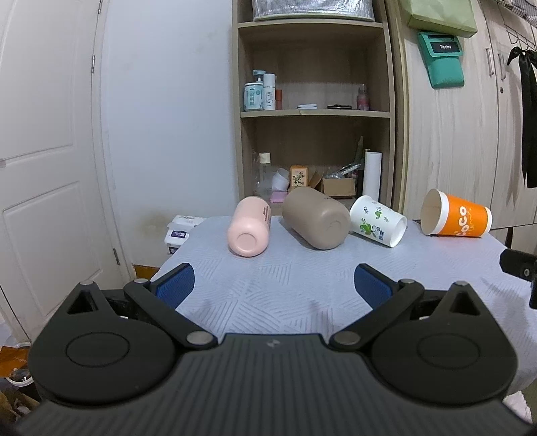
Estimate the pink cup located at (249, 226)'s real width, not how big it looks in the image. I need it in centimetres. Looks like 5.6 cm.
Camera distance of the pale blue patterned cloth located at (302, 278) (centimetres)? It's 30.0 cm away.
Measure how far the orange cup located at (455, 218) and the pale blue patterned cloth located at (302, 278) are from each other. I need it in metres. ~0.287 m
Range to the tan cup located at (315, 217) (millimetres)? Around 343 mm.
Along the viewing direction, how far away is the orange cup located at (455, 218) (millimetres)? Roughly 342 mm.
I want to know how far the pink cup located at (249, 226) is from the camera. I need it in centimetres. Roughly 33.7 cm.
